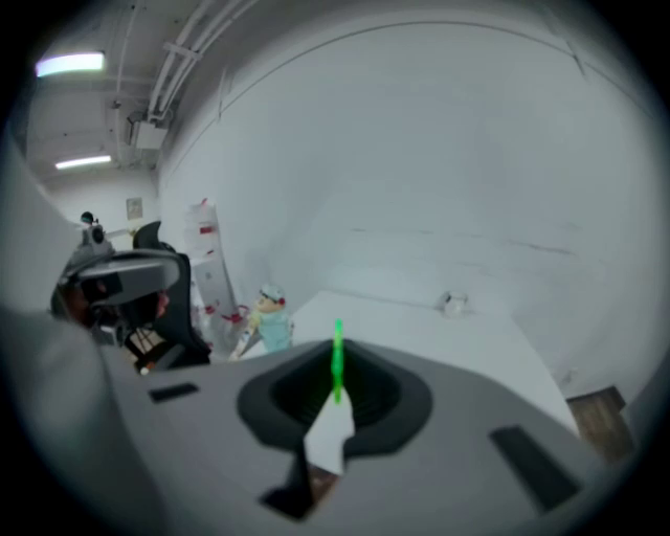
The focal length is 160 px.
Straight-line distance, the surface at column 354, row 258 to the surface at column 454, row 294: 452 millimeters.
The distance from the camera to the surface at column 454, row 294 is 535 millimeters.
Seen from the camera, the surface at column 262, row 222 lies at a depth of 916 millimeters.
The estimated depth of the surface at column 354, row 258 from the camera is 712 millimeters.
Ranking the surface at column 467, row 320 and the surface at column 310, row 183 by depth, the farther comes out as the surface at column 310, row 183.
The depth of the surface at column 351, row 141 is 559 millimeters.
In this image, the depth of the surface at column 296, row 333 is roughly 504 millimeters.
